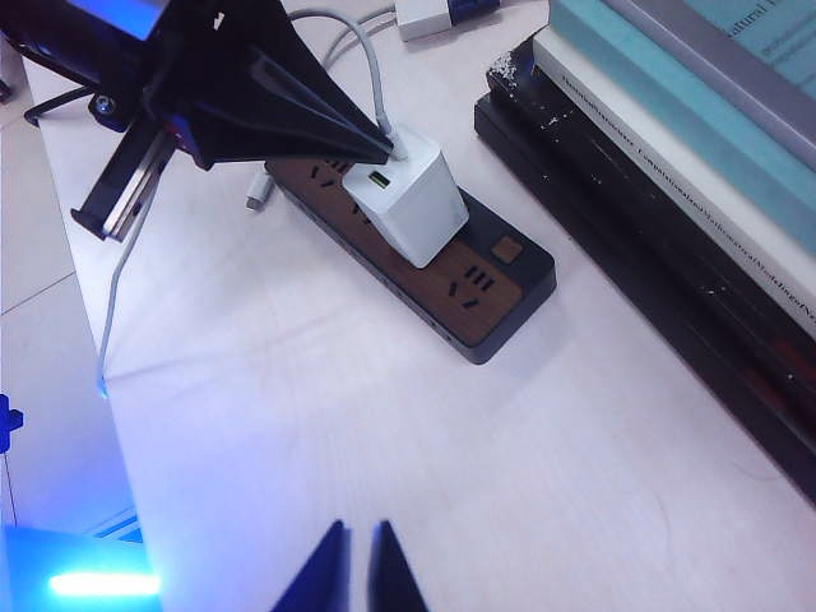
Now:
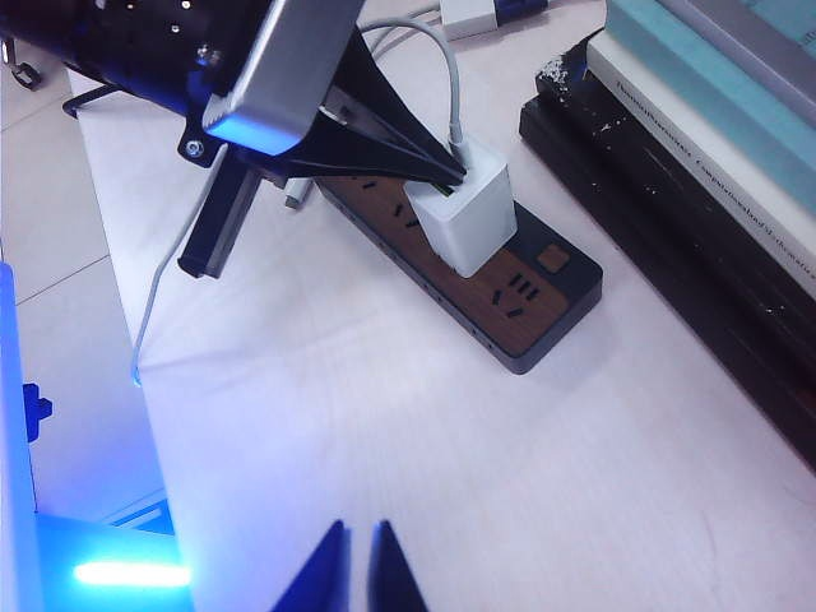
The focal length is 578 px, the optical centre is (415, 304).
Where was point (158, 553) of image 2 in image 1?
[130, 563]
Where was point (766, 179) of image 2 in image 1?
[704, 165]
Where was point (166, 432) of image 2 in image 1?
[131, 437]
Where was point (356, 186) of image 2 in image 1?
[315, 186]
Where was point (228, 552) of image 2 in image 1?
[195, 553]
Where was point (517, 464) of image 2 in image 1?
[477, 453]
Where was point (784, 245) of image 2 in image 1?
[723, 228]
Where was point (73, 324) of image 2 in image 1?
[48, 338]
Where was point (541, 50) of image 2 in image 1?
[494, 49]
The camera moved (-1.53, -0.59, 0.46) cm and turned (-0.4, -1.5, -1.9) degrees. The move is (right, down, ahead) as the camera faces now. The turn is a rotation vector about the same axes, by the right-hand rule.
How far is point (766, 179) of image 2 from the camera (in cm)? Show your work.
Same point in image 1: (704, 165)
Lens distortion: small
Corrected for the turn = (704, 165) rotated by (0.4, 1.5, 1.9) degrees = (728, 169)
Parallax in x = 728 - 766 = -38 px
Pixels from centre = 728 - 415 = 313 px
Depth = (focal length × move right - pixels from centre × move ahead) / parallax = (578 × (-1.53) - 313 × 0.46) / (-38) = (-884.34 - 143.98) / (-38) = -1028.32 / (-38) = 27.1 cm
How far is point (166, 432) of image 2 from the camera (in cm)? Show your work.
Same point in image 1: (131, 437)
Lens distortion: small
Corrected for the turn = (131, 437) rotated by (0.4, 1.5, 1.9) degrees = (146, 422)
Parallax in x = 146 - 166 = -20 px
Pixels from centre = 146 - 415 = -269 px
Depth = (focal length × move right - pixels from centre × move ahead) / parallax = (578 × (-1.53) - (-269) × 0.46) / (-20) = (-884.34 - (-123.74)) / (-20) = -760.6 / (-20) = 38.0 cm
